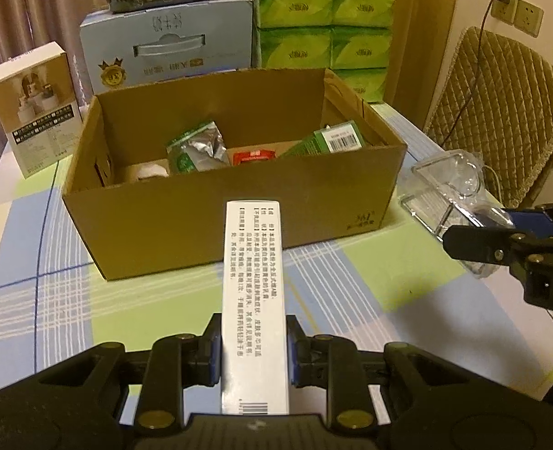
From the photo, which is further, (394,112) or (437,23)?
(437,23)

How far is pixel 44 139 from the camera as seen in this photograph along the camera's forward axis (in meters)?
0.442

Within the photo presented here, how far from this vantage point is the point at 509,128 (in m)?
0.750

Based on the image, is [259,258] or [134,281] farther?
[134,281]

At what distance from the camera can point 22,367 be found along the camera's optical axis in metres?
0.252

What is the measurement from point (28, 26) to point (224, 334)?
1465 mm

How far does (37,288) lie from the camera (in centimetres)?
32.1

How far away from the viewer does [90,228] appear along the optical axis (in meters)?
0.278

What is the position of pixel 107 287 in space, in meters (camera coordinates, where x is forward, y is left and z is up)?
(0.334, 0.184, -0.067)

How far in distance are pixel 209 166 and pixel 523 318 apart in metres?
0.419

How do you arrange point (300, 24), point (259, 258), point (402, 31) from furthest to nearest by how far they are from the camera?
point (402, 31)
point (300, 24)
point (259, 258)

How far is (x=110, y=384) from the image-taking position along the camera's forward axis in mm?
72

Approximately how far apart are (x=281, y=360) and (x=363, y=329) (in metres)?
0.224

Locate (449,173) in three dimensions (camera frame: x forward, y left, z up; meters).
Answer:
(0.185, -0.104, 0.032)

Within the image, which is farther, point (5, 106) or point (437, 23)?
point (437, 23)

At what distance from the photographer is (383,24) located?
52.9 centimetres

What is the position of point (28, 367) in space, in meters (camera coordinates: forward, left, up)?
(0.253, 0.249, -0.142)

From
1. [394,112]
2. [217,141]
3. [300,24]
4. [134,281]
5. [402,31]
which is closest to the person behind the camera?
[134,281]

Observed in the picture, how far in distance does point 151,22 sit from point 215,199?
0.331 m

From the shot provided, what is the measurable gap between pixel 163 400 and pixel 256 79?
44.3 centimetres

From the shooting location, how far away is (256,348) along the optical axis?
0.397 feet

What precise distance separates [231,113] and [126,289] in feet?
0.922

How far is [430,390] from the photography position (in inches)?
2.58
